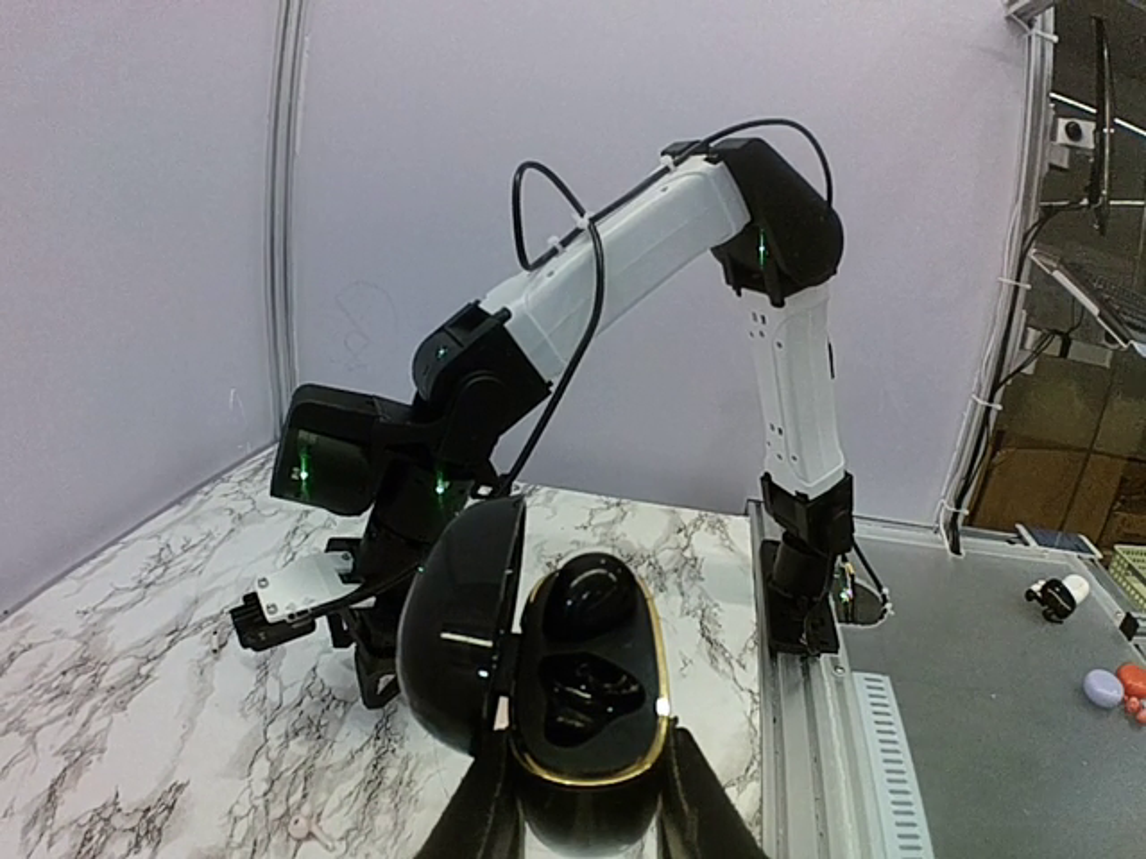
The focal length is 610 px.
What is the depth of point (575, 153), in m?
0.695
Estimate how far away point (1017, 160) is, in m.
0.563
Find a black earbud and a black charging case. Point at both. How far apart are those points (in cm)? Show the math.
Black earbud: pixel (591, 600), depth ~ 9.1 cm
Black charging case: pixel (586, 697), depth ~ 8.1 cm
Offset in the image plane ~ 1.2 cm
Depth offset = 9.1 - 8.1 = 1.0 cm
Distance = sqrt(offset in the image plane**2 + depth offset**2) = sqrt(1.2**2 + 1.0**2) = 1.6 cm
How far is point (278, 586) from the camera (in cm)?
35.1
